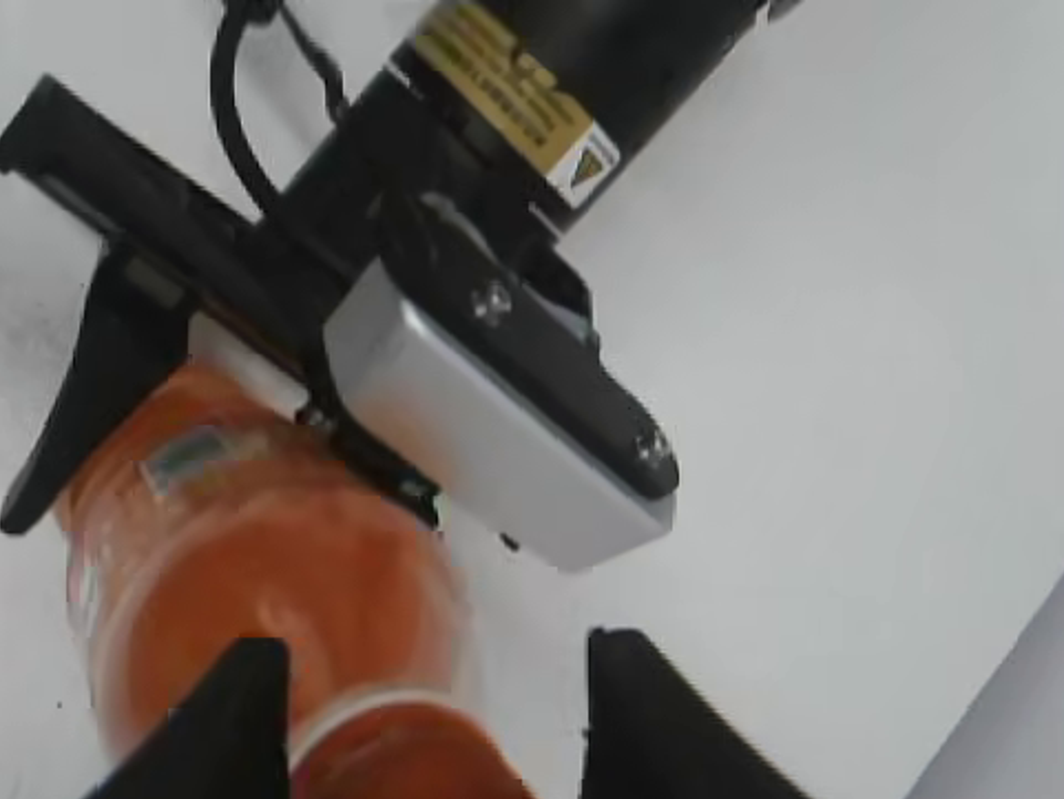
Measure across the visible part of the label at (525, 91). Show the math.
Real size ~ 1.5 cm
Edges: (491, 126), (547, 69)
Size in the image = sqrt((547 - 491)**2 + (126 - 69)**2) = 80 px
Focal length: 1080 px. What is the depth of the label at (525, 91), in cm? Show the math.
Distance from the camera = focal length * real size / size in the image = 1080 * 1.5 / 80 = 20.2 cm
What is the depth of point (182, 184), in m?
0.242
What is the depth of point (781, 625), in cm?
42.4
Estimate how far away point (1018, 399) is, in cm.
44.9
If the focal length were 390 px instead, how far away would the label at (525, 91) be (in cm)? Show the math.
Distance from the camera = focal length * real size / size in the image = 390 * 1.5 / 80 = 7.3 cm
